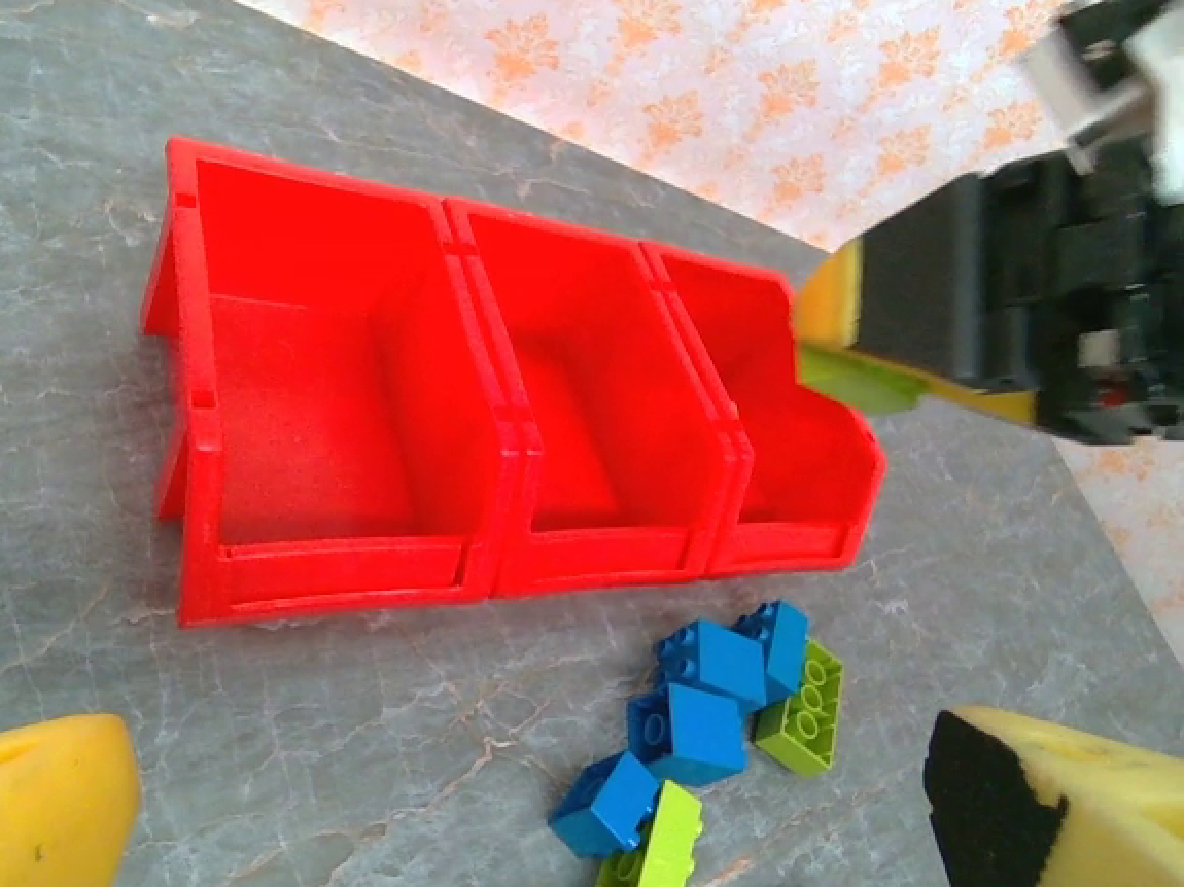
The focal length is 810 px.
To keep the long lime green brick seen at 797,729 from colliding with the blue lego seen at 604,809, which sideways direction in the image should it not be moved, right or left?
a) right
b) left

b)

In OpenGL-style texture coordinates with v = 0 at the bottom of the image, which has the smaller v, the blue lego seen at 604,809 or the blue brick seen at 711,657?
a) the blue brick
b) the blue lego

b)

Would pushing the blue lego seen at 604,809 to the left, as seen from the camera, move it toward the long lime green brick seen at 797,729?
a) no
b) yes

a)

